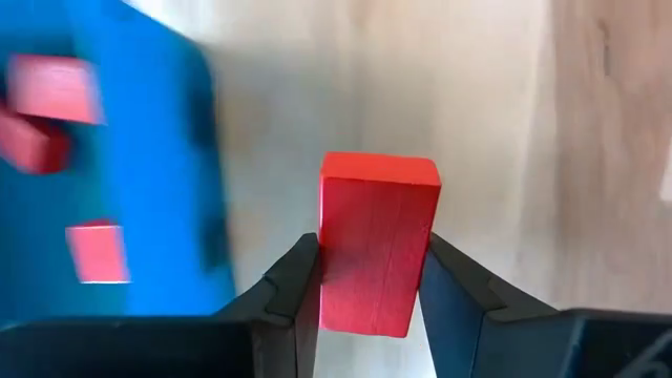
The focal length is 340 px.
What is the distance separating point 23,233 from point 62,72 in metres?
0.12

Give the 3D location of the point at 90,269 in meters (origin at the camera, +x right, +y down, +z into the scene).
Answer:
(-0.114, 0.035, 0.155)

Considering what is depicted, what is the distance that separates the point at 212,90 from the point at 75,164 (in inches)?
3.86

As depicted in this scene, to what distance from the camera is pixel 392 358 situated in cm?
16.1

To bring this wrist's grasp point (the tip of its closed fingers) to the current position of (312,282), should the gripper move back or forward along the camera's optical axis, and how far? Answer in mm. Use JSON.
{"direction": "back", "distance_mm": 28}

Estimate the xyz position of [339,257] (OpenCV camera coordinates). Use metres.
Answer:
(0.000, 0.018, 0.093)

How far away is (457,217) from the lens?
139 mm

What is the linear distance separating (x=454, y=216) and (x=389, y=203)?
6.6 cm

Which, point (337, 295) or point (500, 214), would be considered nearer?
point (337, 295)

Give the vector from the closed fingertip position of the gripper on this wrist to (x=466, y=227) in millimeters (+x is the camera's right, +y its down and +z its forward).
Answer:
(42, -5, 30)

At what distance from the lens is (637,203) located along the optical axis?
0.12 m

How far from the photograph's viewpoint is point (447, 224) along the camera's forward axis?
141 millimetres

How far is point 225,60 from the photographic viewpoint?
0.499ft

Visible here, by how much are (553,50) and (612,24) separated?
0.02 metres

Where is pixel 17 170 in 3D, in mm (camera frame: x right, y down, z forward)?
(-190, -13, 199)

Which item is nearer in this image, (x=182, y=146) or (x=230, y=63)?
(x=182, y=146)

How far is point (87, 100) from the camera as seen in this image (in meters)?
0.16

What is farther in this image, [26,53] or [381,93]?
[26,53]

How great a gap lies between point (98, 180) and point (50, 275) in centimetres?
8.0

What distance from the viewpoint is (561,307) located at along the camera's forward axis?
136mm

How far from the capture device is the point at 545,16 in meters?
0.12

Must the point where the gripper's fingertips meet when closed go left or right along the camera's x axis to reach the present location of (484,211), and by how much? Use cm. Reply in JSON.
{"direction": "right", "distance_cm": 4.8}

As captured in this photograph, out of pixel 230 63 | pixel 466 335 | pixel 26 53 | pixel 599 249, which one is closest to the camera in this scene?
pixel 466 335

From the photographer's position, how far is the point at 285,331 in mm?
61

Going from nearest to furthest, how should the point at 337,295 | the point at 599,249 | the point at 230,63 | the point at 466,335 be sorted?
the point at 466,335 → the point at 337,295 → the point at 599,249 → the point at 230,63

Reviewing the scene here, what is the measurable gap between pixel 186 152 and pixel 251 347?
10.9 cm

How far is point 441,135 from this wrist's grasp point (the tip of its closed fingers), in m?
0.06
